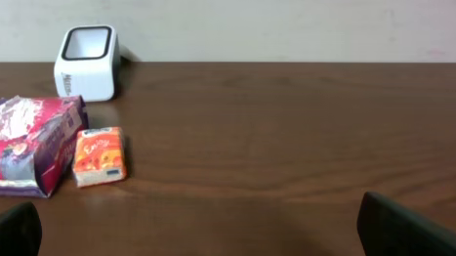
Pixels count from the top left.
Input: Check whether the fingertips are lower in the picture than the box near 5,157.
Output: yes
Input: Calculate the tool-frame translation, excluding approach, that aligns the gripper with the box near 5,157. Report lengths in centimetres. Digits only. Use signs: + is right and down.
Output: -17.8, 9.3
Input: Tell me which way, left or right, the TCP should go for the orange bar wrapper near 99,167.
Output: left
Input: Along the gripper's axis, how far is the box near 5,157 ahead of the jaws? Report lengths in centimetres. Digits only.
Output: 18.0
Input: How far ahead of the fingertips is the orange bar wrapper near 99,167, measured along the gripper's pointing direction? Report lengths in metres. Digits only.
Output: 0.197
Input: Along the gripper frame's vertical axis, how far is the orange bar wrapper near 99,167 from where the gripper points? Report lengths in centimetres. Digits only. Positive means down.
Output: 11.5
